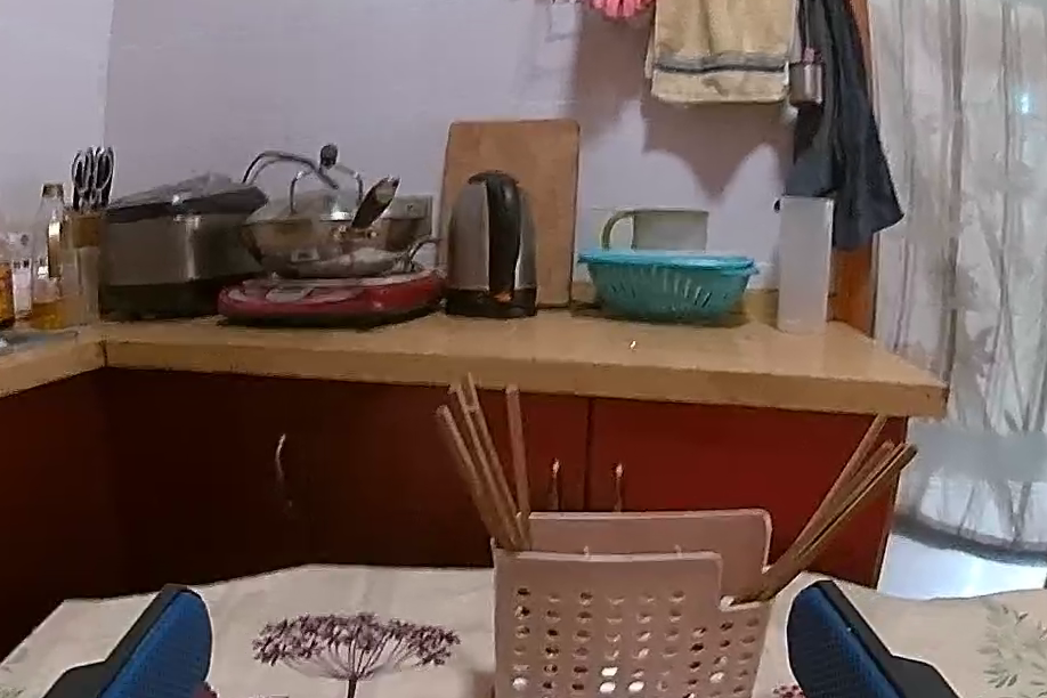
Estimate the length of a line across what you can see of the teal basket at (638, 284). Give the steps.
Actual span ≈ 23.5 cm
Opposite edges: (593, 283), (745, 288)
Apparent span = sqrt((745 - 593)^2 + (288 - 283)^2) = 152 px
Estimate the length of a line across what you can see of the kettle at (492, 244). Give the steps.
Actual span ≈ 13.3 cm
Opposite edges: (448, 244), (534, 244)
Apparent span = 534 - 448 = 86 px
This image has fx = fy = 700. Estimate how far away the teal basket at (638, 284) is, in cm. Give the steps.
Depth = focal length * actual span / apparent span = 700 * 23.5 / 152 = 108.2 cm
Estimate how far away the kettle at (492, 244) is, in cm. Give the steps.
Depth = focal length * actual span / apparent span = 700 * 13.3 / 86 = 108.3 cm
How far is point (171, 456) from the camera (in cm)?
93.7
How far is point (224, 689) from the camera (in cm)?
46.3
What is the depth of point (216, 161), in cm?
142.1
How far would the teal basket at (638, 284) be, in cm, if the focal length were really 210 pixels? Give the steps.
Depth = focal length * actual span / apparent span = 210 * 23.5 / 152 = 32.5 cm
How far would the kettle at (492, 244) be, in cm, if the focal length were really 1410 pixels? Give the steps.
Depth = focal length * actual span / apparent span = 1410 * 13.3 / 86 = 218.1 cm
